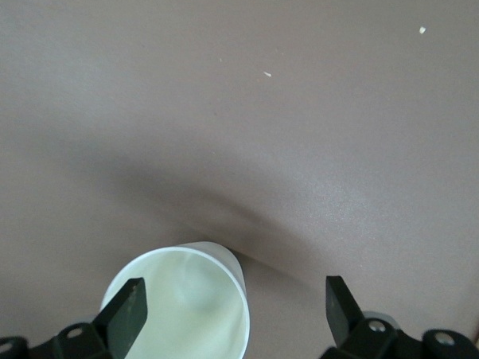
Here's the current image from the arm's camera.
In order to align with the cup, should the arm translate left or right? Left.
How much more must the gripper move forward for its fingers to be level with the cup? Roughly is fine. Approx. 6 centimetres.
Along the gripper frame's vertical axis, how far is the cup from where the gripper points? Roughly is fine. 5 centimetres down.
